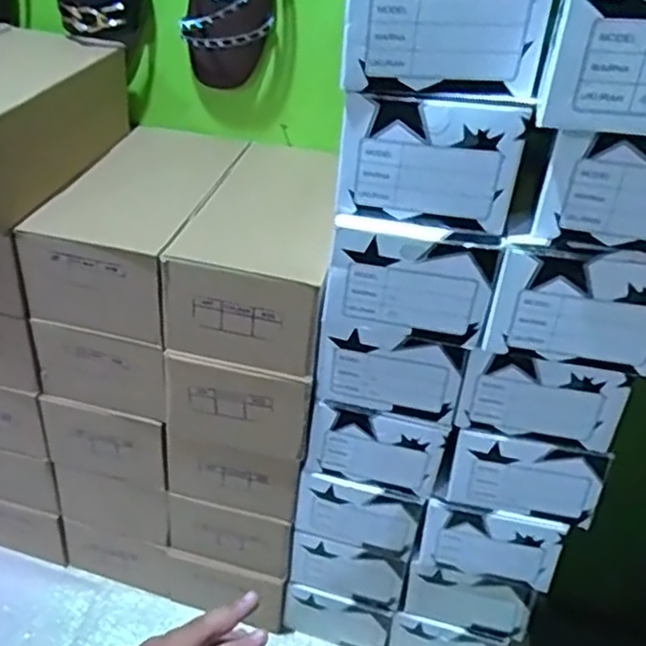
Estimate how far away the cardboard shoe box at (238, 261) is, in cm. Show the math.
Endpoints: (251, 144), (251, 368)
Real size ≈ 22.3 cm
Size in the image = 368 − 144 = 224 px
Focal length ≈ 700 px
Depth = focal length × real size ÷ size in the image = 700 × 22.3 ÷ 224 = 69.7 cm
